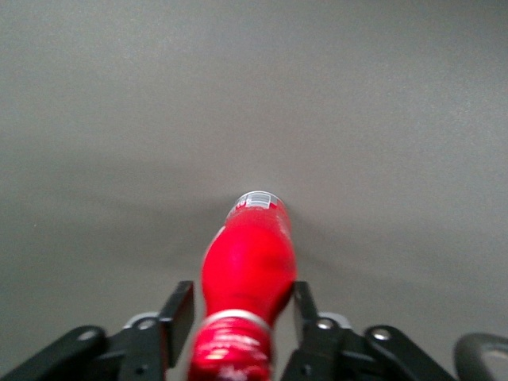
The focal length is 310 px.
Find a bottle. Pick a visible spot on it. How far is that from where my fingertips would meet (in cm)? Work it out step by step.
Where the fingertips would meet: pixel (238, 296), depth ≈ 15.5 cm
Bottle: pixel (249, 263), depth ≈ 13.1 cm
Forward = object depth − fingertip depth = 13.1 − 15.5 = -2.4 cm
Right of the fingertips ≈ 0.6 cm
Down from the fingertips ≈ -2.2 cm
Distance = √(forward² + right² + down²) = √((-2.4)² + 0.6² + (-2.2)²) = 3.3 cm
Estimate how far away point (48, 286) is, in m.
0.280
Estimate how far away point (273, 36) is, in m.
0.241
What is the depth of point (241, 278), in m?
0.125
